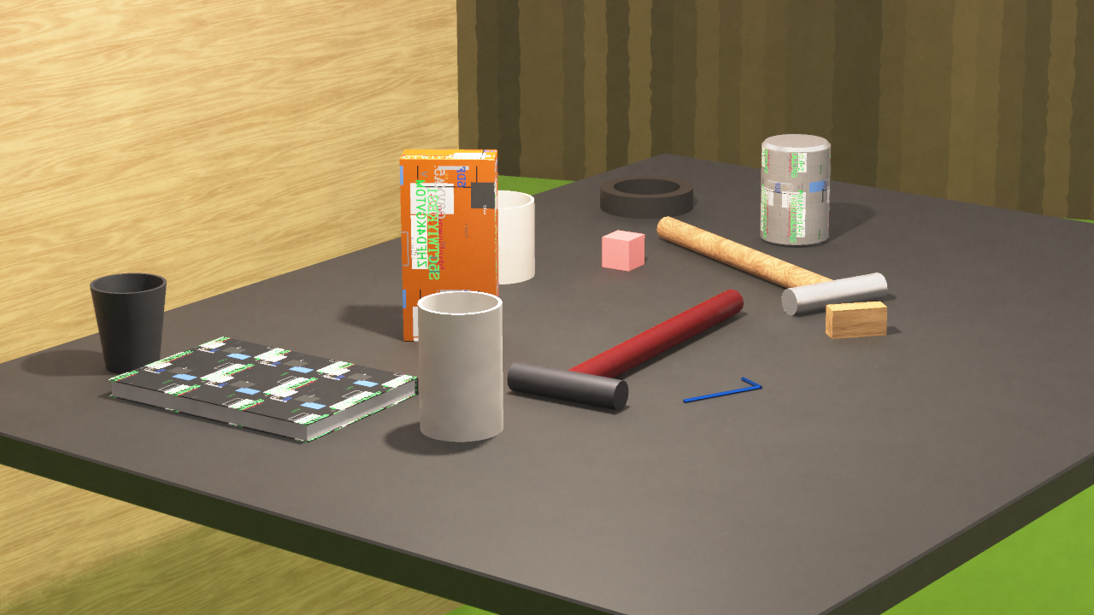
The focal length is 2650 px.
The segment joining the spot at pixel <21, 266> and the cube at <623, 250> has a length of 0.7 meters.
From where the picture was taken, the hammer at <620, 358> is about 2.4 meters away.
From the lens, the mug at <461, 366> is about 2.2 meters away.
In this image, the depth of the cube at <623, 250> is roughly 2.8 meters.
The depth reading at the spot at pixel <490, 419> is 2.2 meters.
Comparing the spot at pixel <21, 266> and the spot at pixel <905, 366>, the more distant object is the spot at pixel <21, 266>.
